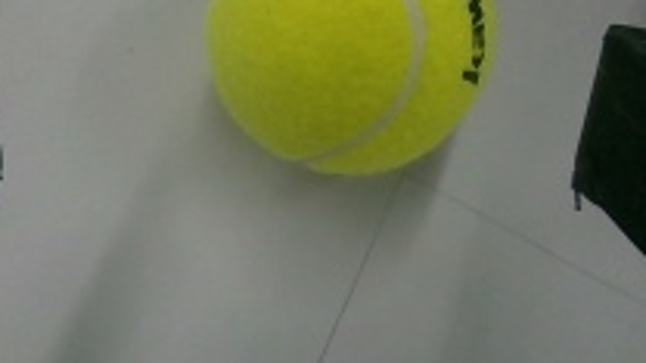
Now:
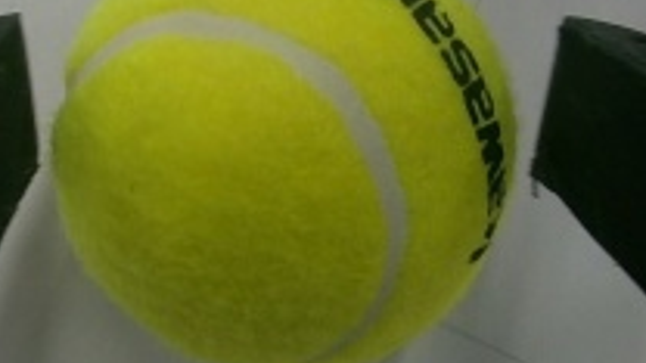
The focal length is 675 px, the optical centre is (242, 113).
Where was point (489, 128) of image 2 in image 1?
out of view
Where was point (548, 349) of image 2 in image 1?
[534, 225]
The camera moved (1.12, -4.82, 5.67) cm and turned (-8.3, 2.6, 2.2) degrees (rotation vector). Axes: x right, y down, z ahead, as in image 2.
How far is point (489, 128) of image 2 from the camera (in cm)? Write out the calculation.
Same point in image 1: out of view, so can't triangulate
Estimated depth ~ 8.1 cm
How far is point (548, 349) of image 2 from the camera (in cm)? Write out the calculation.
Same point in image 1: (534, 225)
Lens distortion: small
Corrected for the turn = (534, 225) rotated by (8.3, -2.6, -2.2) degrees = (497, 115)
Shift in y = 115 - 349 = -234 px
Pixels from centre = 115 - 113 = 2 px
Depth = (focal length * move down - pixels from centre * move ahead) / shift = (675 * (-4.82) - 2 * 5.67) / (-234) = (-3253.5 - 11.34) / (-234) = -3264.84 / (-234) = 14.0 cm
